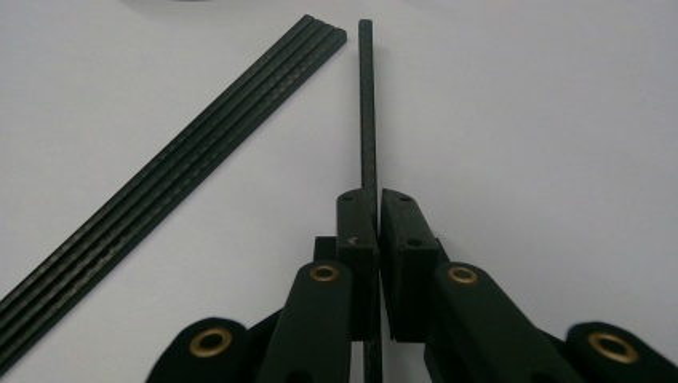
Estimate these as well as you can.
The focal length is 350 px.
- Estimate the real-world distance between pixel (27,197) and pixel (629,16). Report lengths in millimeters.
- 287 millimeters.
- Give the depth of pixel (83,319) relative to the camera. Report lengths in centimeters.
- 12.0 centimeters.
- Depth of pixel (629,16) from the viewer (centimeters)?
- 16.9 centimeters.
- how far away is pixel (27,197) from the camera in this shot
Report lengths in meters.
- 0.144 meters.
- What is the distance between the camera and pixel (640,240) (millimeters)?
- 119 millimeters.
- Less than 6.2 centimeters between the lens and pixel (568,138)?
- Nope.
